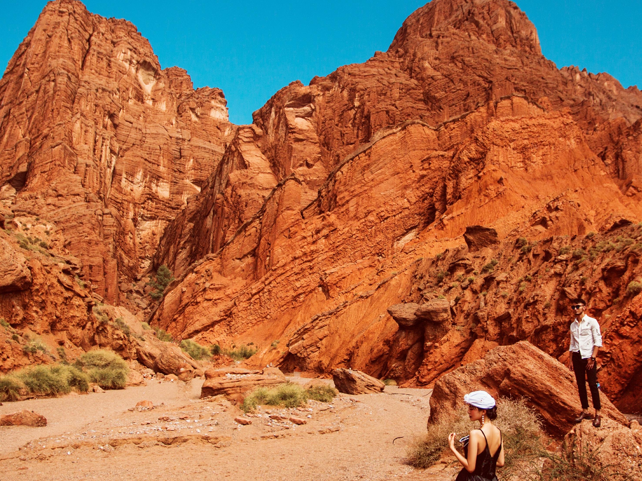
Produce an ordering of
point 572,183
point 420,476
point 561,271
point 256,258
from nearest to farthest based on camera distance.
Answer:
point 420,476
point 561,271
point 572,183
point 256,258

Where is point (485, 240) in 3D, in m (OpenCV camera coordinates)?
(9.69, 0.03, 28.72)

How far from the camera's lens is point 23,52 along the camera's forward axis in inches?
2716

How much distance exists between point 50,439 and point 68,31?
7264cm

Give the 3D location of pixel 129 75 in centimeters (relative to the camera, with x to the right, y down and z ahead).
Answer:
(-2751, -2381, 7644)

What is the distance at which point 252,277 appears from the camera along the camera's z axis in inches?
1769

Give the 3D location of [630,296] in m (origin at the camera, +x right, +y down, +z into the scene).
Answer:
(8.49, 1.54, 13.07)

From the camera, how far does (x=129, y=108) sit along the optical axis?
73.5 metres

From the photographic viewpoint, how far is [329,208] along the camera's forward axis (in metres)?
42.5

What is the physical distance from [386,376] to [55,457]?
56.6 feet

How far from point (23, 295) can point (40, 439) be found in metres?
12.5

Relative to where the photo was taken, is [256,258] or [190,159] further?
[190,159]

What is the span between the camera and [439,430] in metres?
8.14

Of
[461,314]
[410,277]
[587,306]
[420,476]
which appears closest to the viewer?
[420,476]

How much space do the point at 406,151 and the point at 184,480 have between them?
37580 mm

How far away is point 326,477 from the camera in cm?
760

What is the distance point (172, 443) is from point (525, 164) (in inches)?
1373

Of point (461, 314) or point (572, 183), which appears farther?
point (572, 183)

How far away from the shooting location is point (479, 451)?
3.40 meters

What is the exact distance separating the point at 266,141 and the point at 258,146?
1.41 m

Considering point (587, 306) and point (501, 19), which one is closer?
point (587, 306)

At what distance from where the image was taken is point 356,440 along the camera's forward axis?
10248 millimetres

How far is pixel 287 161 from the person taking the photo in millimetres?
59846
